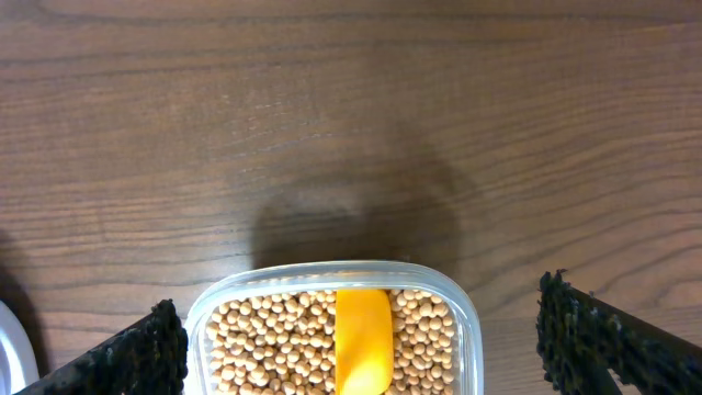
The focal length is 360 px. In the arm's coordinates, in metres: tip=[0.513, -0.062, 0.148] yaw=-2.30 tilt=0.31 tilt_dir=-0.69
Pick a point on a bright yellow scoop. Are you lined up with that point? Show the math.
Bright yellow scoop: pixel (364, 318)
Where the gripper would land: (351, 220)
Offset right in the picture ≈ 0.008 m
Offset up in the picture ≈ -0.039 m
Picture right, in the arm's axes = (cos(yaw), sin(yaw)) = (cos(-2.30), sin(-2.30)) = (-0.666, -0.746)
Picture up, in the arm's axes = (-sin(yaw), cos(yaw)) = (0.746, -0.666)
Move = offset right * picture right + offset up * picture up = 0.008 * (-0.666, -0.746) + (-0.039) * (0.746, -0.666) = (-0.034, 0.020) m
Goal = tip + move = (0.513, -0.062) + (-0.034, 0.020) = (0.479, -0.042) m
Length of the move = sqrt((-0.034)^2 + 0.020^2) = 0.039 m
Lined up (within 0.02 m)? 0.039 >= 0.02, so no
